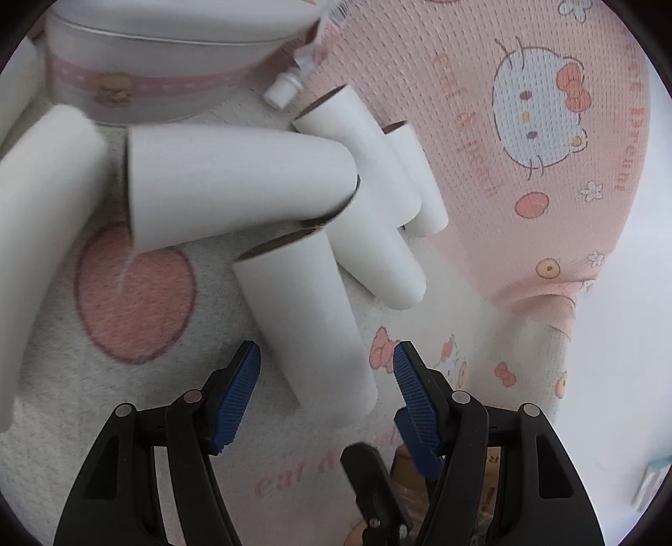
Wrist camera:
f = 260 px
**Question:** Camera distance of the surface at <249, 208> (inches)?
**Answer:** 3.4 inches

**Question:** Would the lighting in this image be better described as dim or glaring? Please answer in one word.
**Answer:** Dim

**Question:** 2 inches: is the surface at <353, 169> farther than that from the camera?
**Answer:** yes

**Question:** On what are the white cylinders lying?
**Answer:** On a patterned cloth

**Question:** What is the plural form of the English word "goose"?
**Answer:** Geese

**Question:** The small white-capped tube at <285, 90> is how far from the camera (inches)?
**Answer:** 4.3 inches

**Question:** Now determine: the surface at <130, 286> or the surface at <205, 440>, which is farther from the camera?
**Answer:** the surface at <130, 286>

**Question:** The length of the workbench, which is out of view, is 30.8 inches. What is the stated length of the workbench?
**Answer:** 30.8 inches

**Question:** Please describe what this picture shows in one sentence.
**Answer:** A black gripper with blue pads is positioned over several white cylinders with brown rims, which lie on a patterned cloth near a pale round container and a small tube.

